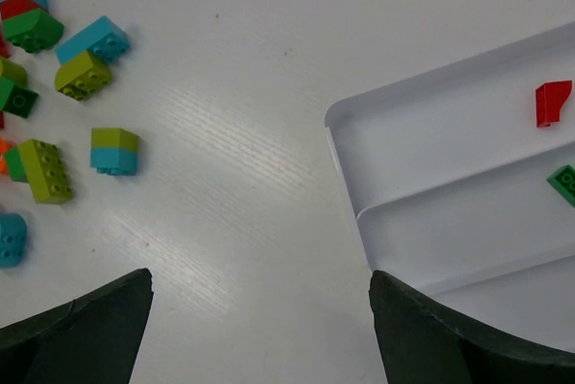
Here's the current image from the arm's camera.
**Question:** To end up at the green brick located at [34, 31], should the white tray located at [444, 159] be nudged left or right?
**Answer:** left

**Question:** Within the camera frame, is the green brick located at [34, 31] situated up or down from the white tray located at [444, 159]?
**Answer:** up

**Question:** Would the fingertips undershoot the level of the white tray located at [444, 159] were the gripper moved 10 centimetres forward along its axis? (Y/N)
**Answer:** Y

